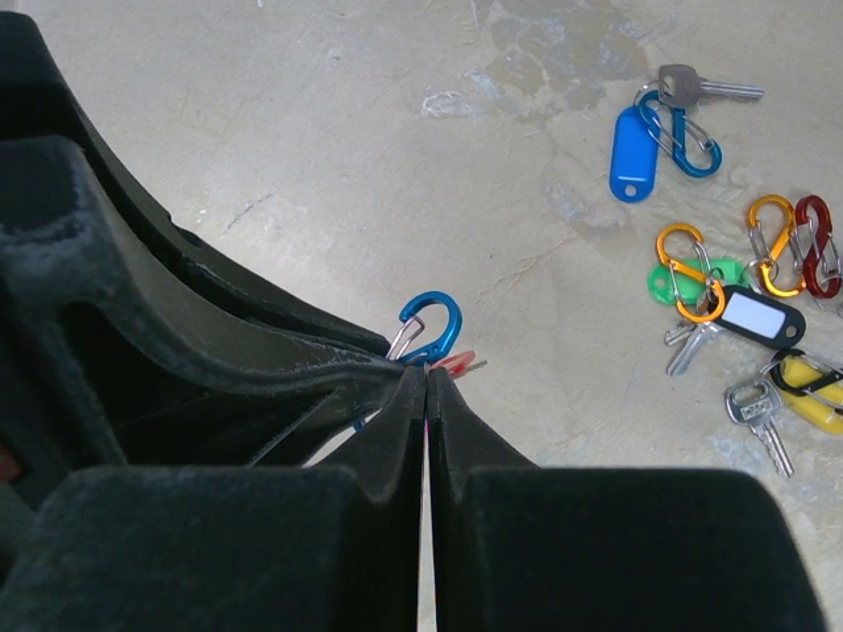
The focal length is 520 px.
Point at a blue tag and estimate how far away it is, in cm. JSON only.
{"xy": [634, 150], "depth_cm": 25.9}
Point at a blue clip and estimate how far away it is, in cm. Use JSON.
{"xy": [435, 352], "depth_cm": 15.9}
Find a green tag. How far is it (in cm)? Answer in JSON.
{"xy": [660, 283], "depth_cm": 26.1}
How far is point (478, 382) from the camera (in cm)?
26.9
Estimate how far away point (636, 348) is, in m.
0.264
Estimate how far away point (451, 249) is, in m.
0.268
